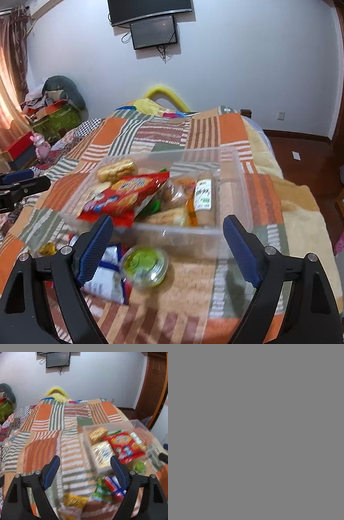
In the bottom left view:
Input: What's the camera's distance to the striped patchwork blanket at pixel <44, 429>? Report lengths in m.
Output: roughly 0.460 meters
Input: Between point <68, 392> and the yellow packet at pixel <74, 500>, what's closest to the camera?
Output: the yellow packet at pixel <74, 500>
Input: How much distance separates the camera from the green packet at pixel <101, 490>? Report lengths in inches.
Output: roughly 6.4 inches
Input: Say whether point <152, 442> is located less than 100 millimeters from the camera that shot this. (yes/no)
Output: no
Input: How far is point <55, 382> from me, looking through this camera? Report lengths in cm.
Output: roughly 110.9 centimeters
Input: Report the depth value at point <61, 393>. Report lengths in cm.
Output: roughly 128.1 centimeters
